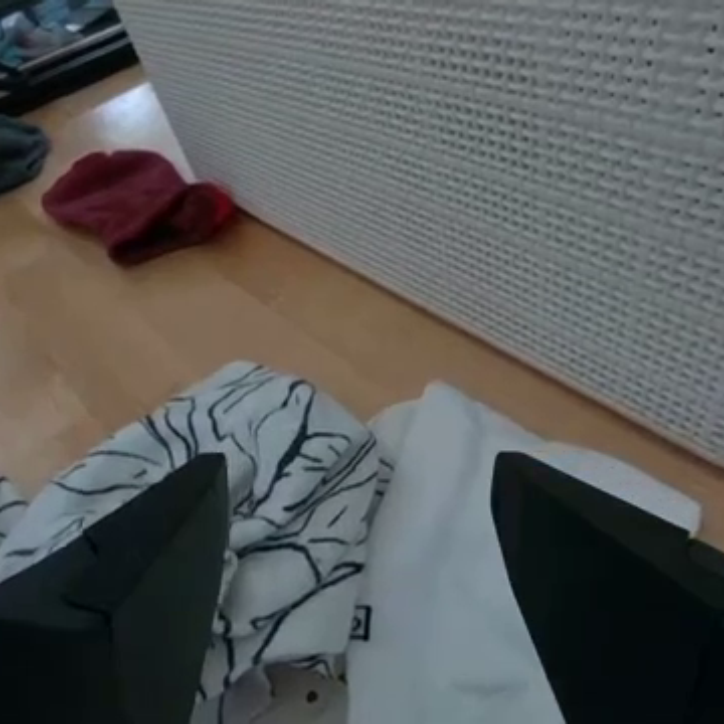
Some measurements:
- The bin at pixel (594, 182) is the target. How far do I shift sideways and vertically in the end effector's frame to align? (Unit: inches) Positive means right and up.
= 2.4, 1.6
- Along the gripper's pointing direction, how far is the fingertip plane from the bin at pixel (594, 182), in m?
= 0.067
